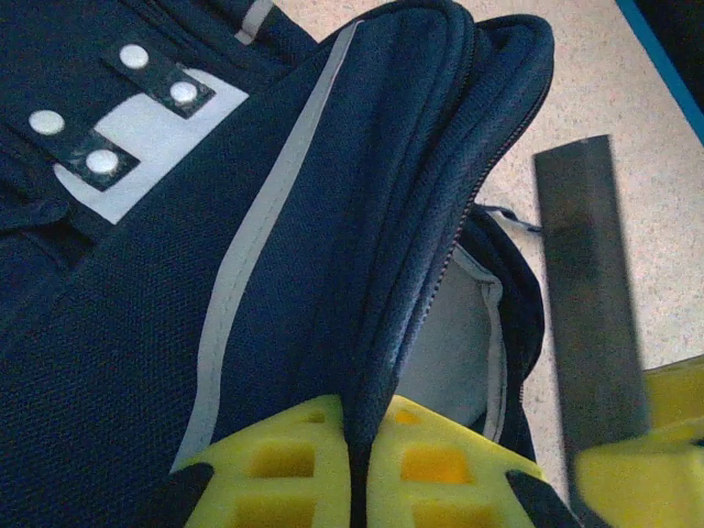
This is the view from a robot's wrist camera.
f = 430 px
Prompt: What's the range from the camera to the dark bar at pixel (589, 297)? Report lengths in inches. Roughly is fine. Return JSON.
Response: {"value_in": 6}

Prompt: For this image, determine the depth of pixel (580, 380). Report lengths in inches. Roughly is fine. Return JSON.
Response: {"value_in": 5}

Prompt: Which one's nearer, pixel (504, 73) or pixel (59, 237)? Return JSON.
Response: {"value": "pixel (504, 73)"}

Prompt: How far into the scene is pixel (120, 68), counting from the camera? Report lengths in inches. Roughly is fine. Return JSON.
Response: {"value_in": 9}

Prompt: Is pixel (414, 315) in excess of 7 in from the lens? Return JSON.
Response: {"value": false}

